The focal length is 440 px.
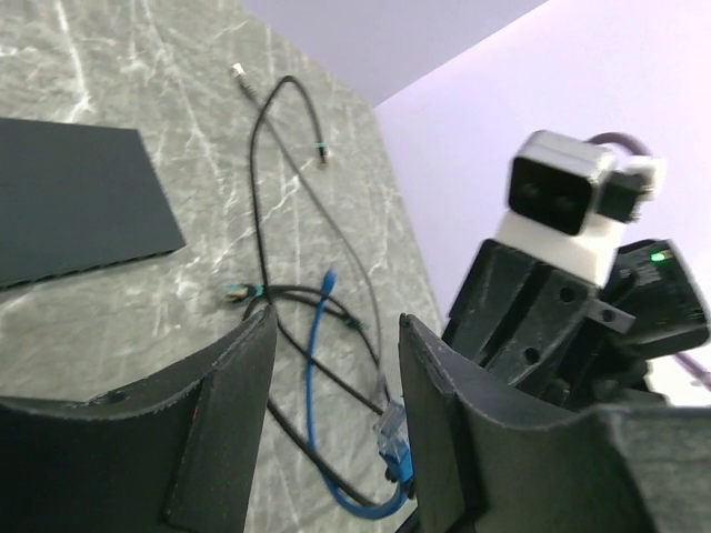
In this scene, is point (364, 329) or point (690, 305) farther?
point (364, 329)

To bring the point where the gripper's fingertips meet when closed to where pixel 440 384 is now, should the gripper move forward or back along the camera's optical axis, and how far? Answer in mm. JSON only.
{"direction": "back", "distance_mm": 65}

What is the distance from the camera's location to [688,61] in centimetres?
66.7

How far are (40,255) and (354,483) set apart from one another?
355 millimetres

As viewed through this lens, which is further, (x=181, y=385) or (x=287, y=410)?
(x=287, y=410)

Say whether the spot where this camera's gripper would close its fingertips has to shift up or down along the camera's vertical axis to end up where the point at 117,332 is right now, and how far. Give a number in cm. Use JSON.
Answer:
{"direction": "down", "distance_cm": 2.6}

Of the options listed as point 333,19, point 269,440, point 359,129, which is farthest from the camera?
point 359,129

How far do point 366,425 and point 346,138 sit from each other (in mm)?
479

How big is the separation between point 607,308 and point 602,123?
0.654 m

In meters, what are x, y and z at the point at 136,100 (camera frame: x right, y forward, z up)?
(-0.194, 0.384, 0.150)

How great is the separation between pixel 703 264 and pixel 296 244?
0.609 meters

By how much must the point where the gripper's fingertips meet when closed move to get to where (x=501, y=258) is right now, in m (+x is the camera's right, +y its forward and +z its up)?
(0.080, 0.068, 0.023)

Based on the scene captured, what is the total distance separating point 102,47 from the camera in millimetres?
372

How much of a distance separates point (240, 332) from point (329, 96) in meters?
0.714

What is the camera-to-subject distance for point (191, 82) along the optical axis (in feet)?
1.501

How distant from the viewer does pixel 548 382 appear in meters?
0.203

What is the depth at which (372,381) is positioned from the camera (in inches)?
21.58

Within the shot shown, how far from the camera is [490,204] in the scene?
2.684 feet

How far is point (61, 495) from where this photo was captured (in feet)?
0.155

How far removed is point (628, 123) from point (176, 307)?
2.440 feet

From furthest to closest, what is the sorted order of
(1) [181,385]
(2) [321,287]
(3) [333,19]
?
1. (3) [333,19]
2. (2) [321,287]
3. (1) [181,385]

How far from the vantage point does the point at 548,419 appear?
0.060 meters

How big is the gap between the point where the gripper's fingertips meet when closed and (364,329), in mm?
432

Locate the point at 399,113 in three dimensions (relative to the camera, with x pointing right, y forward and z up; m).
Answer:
(0.098, 0.932, 0.334)

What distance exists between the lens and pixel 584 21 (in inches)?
29.34

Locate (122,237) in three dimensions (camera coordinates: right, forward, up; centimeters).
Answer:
(-15.9, 29.7, 2.2)
